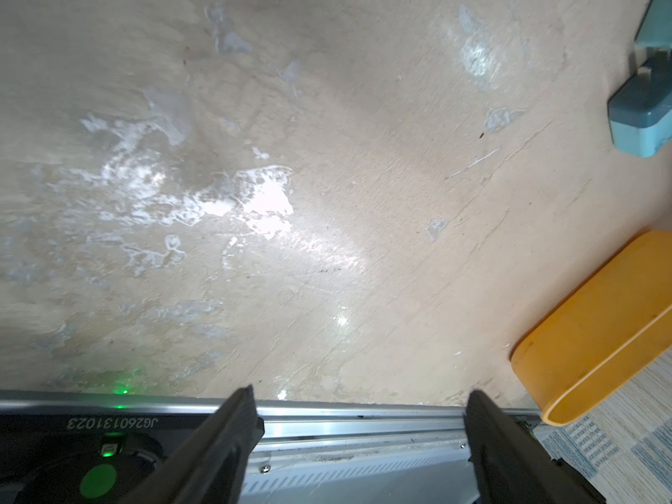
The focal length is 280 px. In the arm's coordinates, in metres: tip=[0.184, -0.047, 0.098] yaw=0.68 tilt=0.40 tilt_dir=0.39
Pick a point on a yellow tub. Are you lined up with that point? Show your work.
Yellow tub: at (666, 282)
Going straight down, the gripper lands at: (309, 257)
Offset right in the picture ≈ 0.328 m
Offset up in the picture ≈ -0.083 m
Picture right, in the arm's axes = (cos(yaw), sin(yaw)) = (cos(0.68), sin(0.68)) = (0.778, 0.629)
Picture up, in the arm's axes = (-sin(yaw), cos(yaw)) = (-0.629, 0.778)
Move = offset right × picture right + offset up × picture up = 0.328 × (0.778, 0.629) + (-0.083) × (-0.629, 0.778) = (0.307, 0.142) m
New position = tip + move = (0.184, -0.047) + (0.307, 0.142) = (0.491, 0.095) m
Length of the move = √(0.307² + 0.142²) = 0.338 m
Lined up (within 0.02 m)? 0.338 ≥ 0.02, so no
